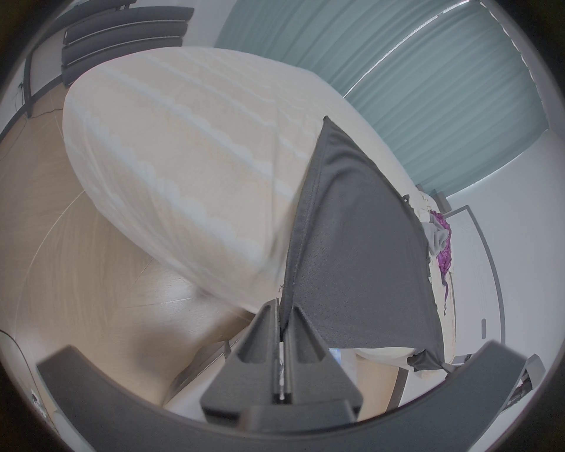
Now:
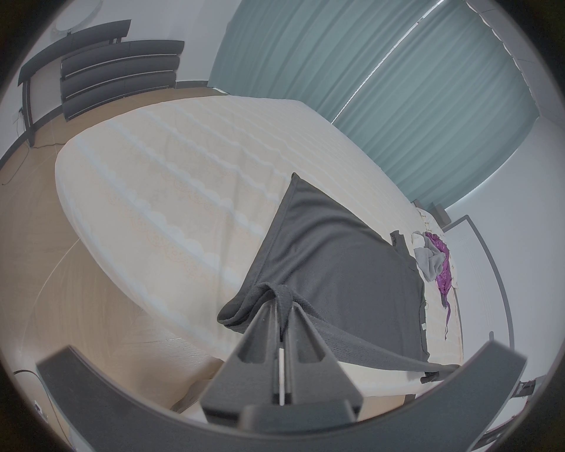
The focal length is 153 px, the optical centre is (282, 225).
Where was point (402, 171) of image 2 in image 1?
[407, 154]
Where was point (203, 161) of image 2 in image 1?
[241, 90]
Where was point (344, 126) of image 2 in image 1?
[354, 103]
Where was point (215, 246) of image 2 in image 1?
[265, 156]
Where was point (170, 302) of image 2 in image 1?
[211, 206]
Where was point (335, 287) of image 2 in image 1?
[372, 224]
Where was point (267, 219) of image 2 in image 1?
[308, 149]
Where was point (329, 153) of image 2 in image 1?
[346, 118]
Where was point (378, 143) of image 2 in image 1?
[387, 123]
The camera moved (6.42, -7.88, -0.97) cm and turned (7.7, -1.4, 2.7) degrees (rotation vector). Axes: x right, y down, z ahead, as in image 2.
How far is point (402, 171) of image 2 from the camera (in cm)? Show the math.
In image 1: (407, 154)
Lens distortion: too large to triangulate
Depth ≈ 137.1 cm
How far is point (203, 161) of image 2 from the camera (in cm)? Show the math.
In image 1: (241, 90)
Lens distortion: too large to triangulate
Depth ≈ 23.5 cm
